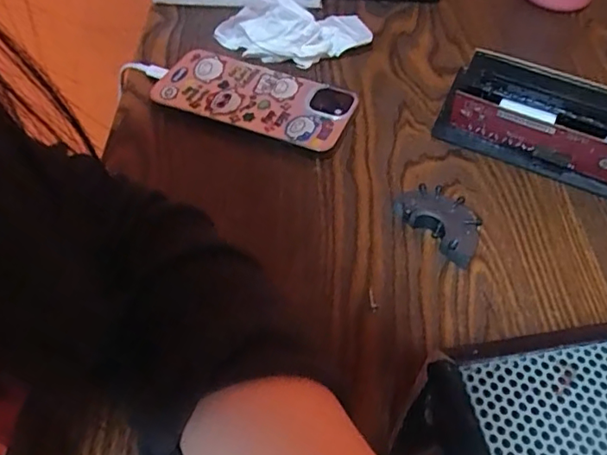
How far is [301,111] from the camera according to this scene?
0.405 m

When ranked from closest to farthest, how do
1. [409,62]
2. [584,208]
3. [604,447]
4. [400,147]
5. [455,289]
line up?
[604,447]
[455,289]
[584,208]
[400,147]
[409,62]

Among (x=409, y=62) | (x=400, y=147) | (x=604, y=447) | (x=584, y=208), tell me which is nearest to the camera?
(x=604, y=447)

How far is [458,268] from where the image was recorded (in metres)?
0.325

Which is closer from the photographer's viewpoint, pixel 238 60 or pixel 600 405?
pixel 600 405

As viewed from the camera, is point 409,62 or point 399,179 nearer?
point 399,179

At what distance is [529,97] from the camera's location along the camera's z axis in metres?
0.347

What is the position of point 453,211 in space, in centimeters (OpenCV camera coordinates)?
(9.4, -1.0, 33.7)

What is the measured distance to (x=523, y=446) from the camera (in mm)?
166

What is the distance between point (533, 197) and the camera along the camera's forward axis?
360 mm

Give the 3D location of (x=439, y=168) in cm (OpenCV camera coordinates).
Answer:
(9.5, -4.1, 37.7)

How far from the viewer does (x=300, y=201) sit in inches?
15.14

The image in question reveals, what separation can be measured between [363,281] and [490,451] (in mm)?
169

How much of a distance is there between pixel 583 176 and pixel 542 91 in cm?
6.6

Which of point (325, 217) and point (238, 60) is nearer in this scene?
point (325, 217)

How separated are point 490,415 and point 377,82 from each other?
333mm

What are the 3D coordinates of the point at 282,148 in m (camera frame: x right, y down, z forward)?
(-0.014, -0.056, 0.386)

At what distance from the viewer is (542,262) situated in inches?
13.04

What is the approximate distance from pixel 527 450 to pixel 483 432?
0.046ft

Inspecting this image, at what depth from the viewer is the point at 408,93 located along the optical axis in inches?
17.56

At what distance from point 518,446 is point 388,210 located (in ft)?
0.692

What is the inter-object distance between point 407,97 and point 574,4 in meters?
0.201

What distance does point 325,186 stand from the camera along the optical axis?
14.83 inches
